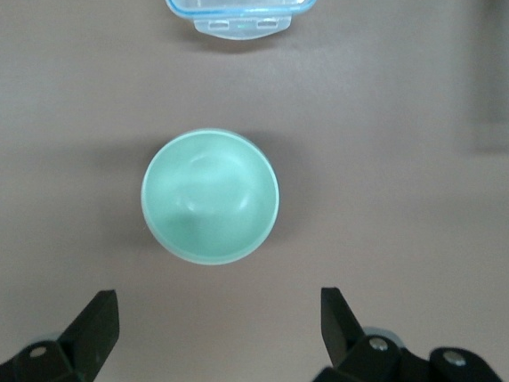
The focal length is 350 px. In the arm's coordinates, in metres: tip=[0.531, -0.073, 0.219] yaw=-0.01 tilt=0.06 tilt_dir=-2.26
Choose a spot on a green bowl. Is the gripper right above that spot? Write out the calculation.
Green bowl: pixel (211, 195)
Where the gripper would land: (238, 193)
Error right in the picture ≈ -0.029 m
Error up in the picture ≈ -0.002 m
Picture right, in the arm's axes = (cos(yaw), sin(yaw)) = (cos(-0.01), sin(-0.01)) = (1.000, -0.010)
Picture up, in the arm's axes = (-sin(yaw), cos(yaw)) = (0.010, 1.000)
Move = error right × picture right + error up × picture up = -0.029 × (1.000, -0.010) + (-0.002) × (0.010, 1.000) = (-0.029, -0.002) m
New position = tip + move = (0.531, -0.073) + (-0.029, -0.002) = (0.502, -0.075) m
Length of the move = √((-0.029)² + (-0.002)²) = 0.029 m
Lined up (within 0.02 m)? 0.029 ≥ 0.02, so no
